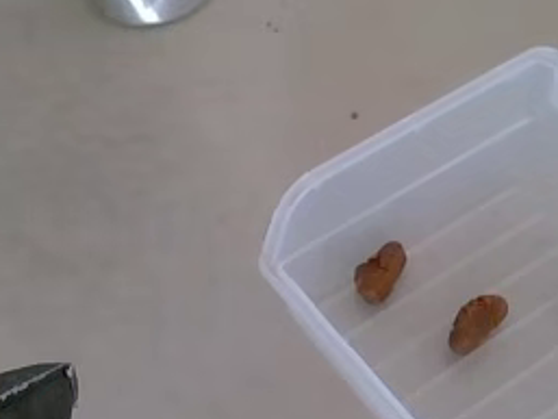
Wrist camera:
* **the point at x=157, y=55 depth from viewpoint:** 14 inches
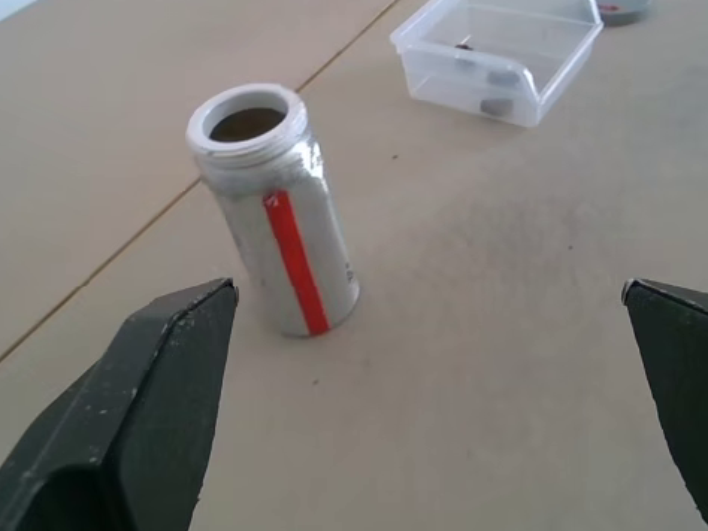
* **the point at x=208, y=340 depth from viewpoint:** 4 inches
